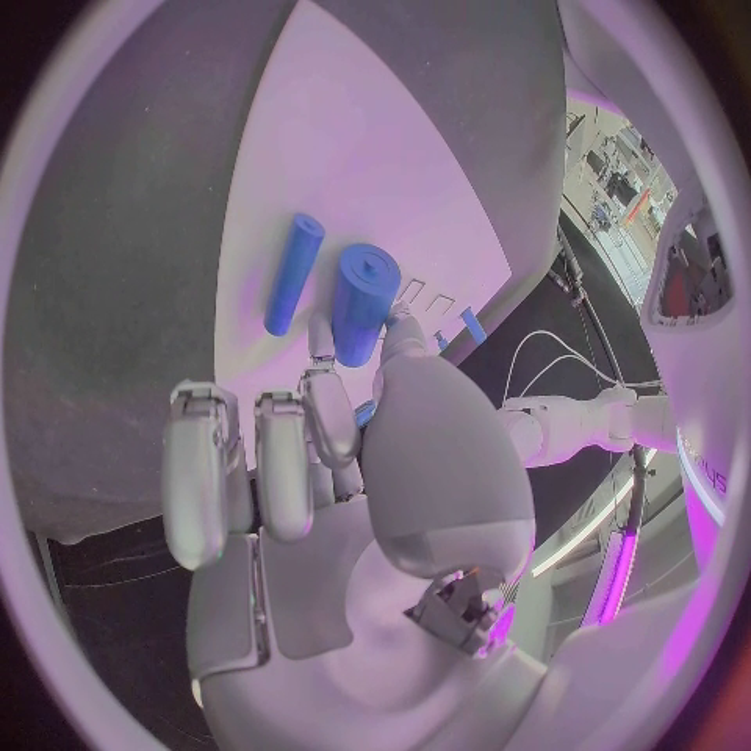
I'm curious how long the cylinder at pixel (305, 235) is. roughly 4.8 cm
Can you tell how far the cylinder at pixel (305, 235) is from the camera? roughly 7.1 cm
